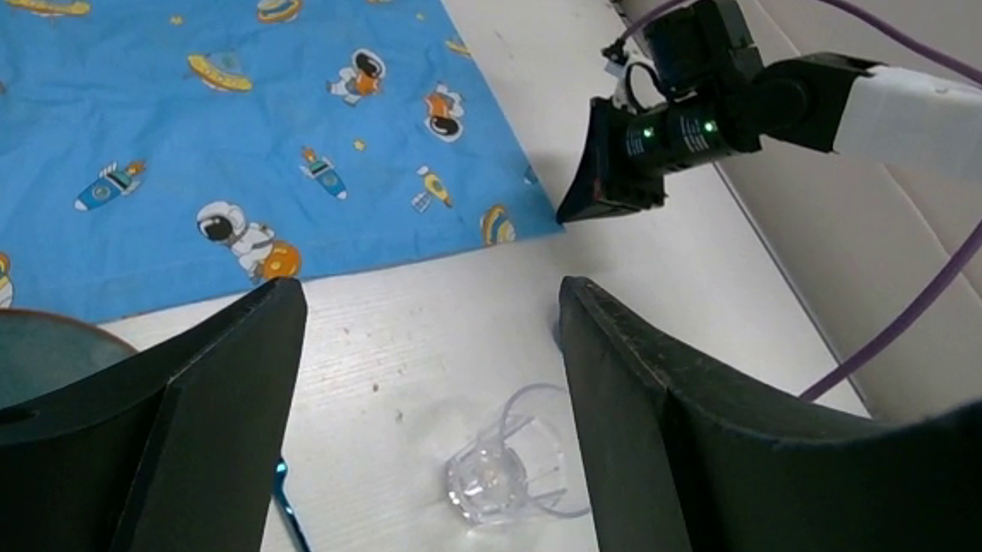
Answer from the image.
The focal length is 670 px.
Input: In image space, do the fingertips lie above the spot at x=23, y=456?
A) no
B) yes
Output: B)
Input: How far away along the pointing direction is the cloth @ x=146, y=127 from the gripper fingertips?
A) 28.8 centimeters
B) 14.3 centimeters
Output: A)
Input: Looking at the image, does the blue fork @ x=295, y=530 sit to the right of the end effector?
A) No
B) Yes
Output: A)
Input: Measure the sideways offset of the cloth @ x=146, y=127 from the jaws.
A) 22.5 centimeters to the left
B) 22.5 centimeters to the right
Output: A)
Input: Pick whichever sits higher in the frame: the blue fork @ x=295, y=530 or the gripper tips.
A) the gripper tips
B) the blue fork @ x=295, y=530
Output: A)
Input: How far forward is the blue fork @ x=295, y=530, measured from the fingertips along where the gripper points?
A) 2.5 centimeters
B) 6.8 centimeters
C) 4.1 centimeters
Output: A)
